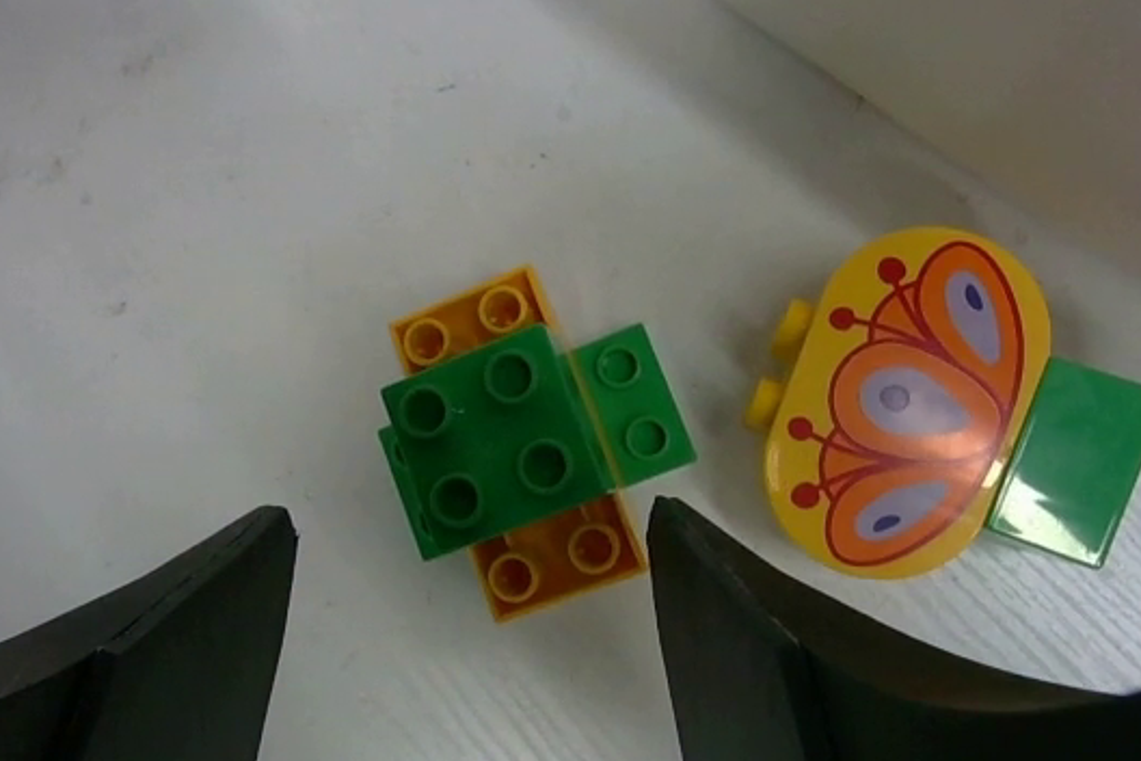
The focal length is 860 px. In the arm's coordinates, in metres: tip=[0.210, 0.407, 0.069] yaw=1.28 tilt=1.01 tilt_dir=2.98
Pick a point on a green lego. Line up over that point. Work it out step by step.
Green lego: pixel (1092, 422)
Where the gripper would land: (469, 522)
Gap right in the image ≈ 0.104 m
Gap up in the image ≈ 0.014 m
Image right, in the arm's axes = (cos(yaw), sin(yaw)) = (cos(1.28), sin(1.28)) = (0.287, 0.958)
Image up, in the arm's axes = (-sin(yaw), cos(yaw)) = (-0.958, 0.287)
Move = gap right · image right + gap up · image up = 0.104 · (0.287, 0.958) + 0.014 · (-0.958, 0.287) = (0.016, 0.104) m
Target = tip + move = (0.210, 0.407) + (0.016, 0.104) = (0.226, 0.511) m
Distance to move = √(0.016² + 0.104²) = 0.105 m
Already lined up (within 0.02 m)? 0.105 ≥ 0.02, so no
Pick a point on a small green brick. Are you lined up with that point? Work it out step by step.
Small green brick: pixel (621, 375)
Where the gripper would land: (469, 522)
Gap right in the image ≈ 0.025 m
Gap up in the image ≈ 0.031 m
Image right, in the arm's axes = (cos(yaw), sin(yaw)) = (cos(1.28), sin(1.28)) = (0.287, 0.958)
Image up, in the arm's axes = (-sin(yaw), cos(yaw)) = (-0.958, 0.287)
Move = gap right · image right + gap up · image up = 0.025 · (0.287, 0.958) + 0.031 · (-0.958, 0.287) = (-0.023, 0.033) m
Target = tip + move = (0.210, 0.407) + (-0.023, 0.033) = (0.187, 0.440) m
Distance to move = √((-0.023)² + 0.033²) = 0.040 m
Lined up (within 0.02 m)? 0.040 ≥ 0.02, so no
